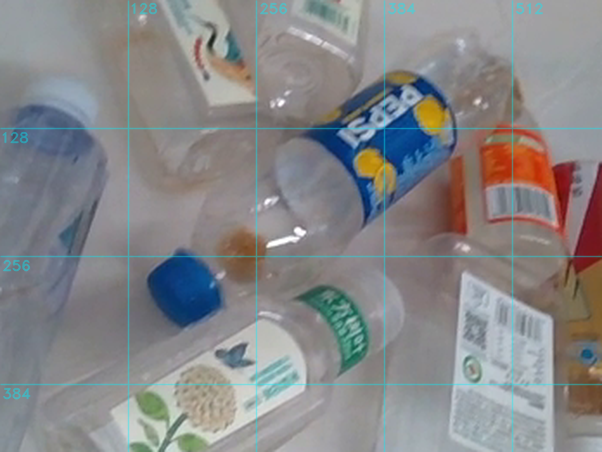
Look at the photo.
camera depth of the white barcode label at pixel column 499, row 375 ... 316 mm
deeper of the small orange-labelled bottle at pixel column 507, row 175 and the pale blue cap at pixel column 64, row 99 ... The small orange-labelled bottle
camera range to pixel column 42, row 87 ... 276 mm
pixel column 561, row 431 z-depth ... 321 mm
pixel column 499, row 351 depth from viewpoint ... 323 mm
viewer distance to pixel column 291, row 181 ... 301 mm
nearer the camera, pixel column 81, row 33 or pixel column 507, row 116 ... Pixel column 81, row 33
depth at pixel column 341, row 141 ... 314 mm
